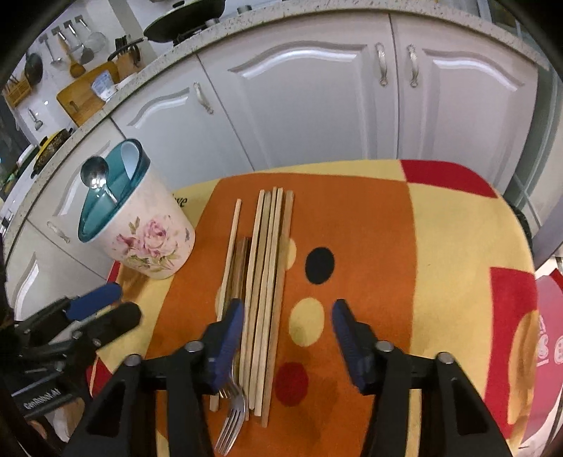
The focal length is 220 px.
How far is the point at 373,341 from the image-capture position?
0.079m

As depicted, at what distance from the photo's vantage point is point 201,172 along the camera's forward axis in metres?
0.718

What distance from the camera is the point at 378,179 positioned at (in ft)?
0.739

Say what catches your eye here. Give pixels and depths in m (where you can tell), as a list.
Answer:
- white spoon (129, 159): 0.188 m
- cloth-covered table (454, 225): 0.168 m
- floral holder (151, 239): 0.190 m
- metal spoon (95, 179)
- fork (231, 418): 0.137 m

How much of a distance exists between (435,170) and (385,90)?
0.297m

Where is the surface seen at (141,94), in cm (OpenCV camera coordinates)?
(-42.9, -46.9, 42.0)

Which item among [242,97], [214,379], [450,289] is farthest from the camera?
[242,97]

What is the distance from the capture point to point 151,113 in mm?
488

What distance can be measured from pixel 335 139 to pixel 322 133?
4.0 cm

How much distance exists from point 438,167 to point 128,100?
818mm

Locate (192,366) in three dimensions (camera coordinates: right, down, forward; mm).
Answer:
(-34, 43, 66)

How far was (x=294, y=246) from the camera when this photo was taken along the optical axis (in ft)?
0.696

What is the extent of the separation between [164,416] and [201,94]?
649mm

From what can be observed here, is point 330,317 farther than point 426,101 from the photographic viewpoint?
No

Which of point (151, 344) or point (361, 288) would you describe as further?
point (151, 344)

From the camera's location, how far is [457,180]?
19.2cm

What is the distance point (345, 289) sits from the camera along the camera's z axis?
0.574 feet

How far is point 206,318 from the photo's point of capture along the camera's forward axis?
0.645 ft
